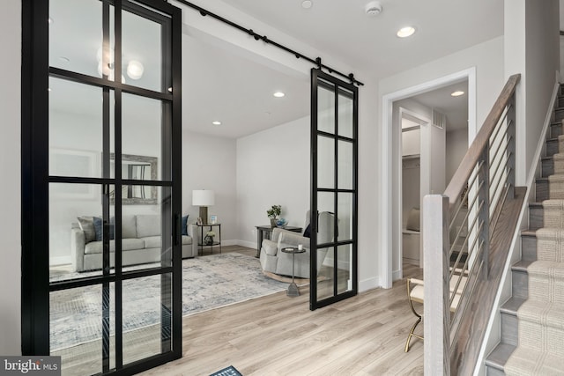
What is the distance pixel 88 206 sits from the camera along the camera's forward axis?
177 cm

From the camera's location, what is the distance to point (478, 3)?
236 centimetres

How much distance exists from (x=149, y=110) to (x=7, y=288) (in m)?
1.28

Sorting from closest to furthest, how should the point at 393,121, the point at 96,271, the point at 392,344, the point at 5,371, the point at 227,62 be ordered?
the point at 5,371 < the point at 96,271 < the point at 392,344 < the point at 227,62 < the point at 393,121

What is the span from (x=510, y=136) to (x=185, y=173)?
237 inches

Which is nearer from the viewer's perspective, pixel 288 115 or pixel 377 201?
pixel 377 201

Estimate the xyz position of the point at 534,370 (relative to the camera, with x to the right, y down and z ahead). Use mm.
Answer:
(1066, 770, 1237)

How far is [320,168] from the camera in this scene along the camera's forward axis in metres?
3.25

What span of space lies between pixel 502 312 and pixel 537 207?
863mm

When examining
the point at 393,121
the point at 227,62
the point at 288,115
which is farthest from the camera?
the point at 288,115

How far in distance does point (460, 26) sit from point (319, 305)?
302cm

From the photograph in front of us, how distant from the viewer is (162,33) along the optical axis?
6.84ft

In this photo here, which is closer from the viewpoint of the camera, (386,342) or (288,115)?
(386,342)

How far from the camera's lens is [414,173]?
21.1 feet

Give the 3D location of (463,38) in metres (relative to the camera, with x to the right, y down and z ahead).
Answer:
(1.76, -1.46, 2.86)

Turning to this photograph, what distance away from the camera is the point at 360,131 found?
3668mm

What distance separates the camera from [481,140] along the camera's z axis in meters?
1.44

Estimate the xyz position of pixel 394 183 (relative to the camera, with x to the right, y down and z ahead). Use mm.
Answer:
(1691, -66, 4410)

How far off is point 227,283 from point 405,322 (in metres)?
2.33

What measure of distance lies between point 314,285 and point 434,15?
275 centimetres

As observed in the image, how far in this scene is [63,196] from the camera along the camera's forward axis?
5.53 feet

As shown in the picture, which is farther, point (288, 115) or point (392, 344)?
point (288, 115)

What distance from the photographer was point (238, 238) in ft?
24.9
